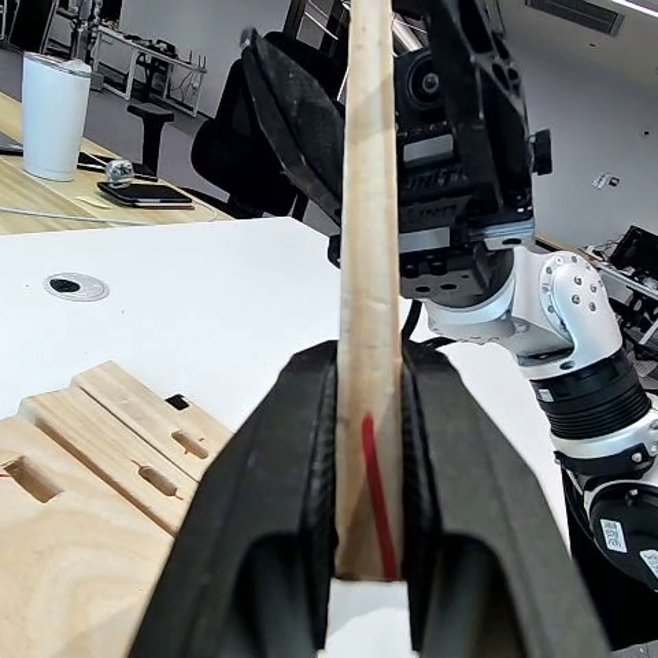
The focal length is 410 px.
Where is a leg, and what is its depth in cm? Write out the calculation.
Position in the image: (369, 207)
Edge pixels: (342, 290), (398, 290)
Span in the image = 398 - 342 = 56 px
Real span ≈ 1.1 cm
Distance from the camera = focal length × real span / span in the image = 410 × 1.1 / 56 = 8.1 cm
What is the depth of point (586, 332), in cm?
24.8
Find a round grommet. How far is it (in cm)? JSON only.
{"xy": [77, 288], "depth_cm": 44.0}
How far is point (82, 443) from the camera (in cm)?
26.9
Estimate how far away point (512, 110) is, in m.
0.144
